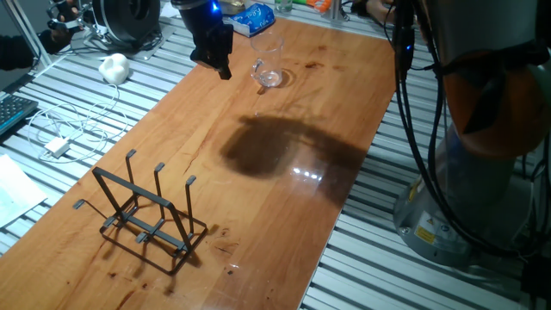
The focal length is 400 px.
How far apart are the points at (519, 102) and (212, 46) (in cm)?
53.3
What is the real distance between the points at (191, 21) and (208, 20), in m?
0.03
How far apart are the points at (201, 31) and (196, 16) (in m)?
0.03
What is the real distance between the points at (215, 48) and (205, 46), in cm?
2.3
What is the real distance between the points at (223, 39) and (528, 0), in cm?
52.0
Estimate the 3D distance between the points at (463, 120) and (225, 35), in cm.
50.4
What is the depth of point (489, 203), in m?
0.65
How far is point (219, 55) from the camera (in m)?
0.79
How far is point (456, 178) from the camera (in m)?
0.66
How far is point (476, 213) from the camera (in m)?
0.66
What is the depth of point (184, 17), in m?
0.73
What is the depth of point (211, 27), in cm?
73.2
